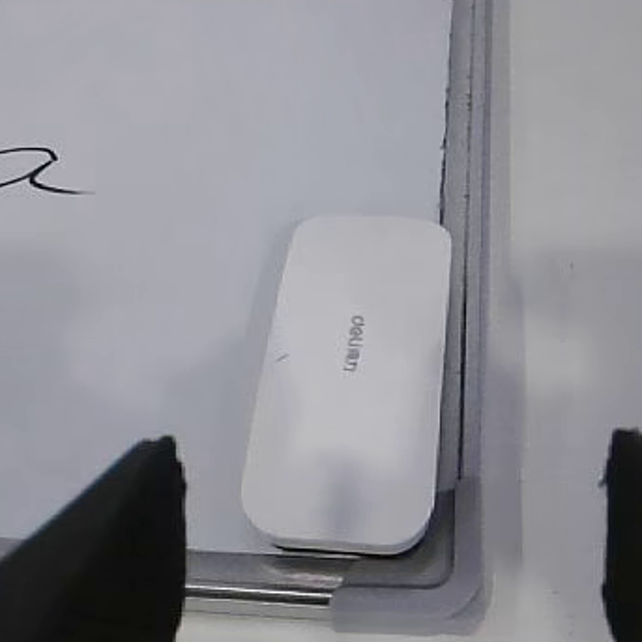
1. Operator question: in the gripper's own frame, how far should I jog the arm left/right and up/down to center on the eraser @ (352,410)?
left: 0.4 inches; down: 3.4 inches
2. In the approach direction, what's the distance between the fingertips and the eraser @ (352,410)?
around 6.4 inches
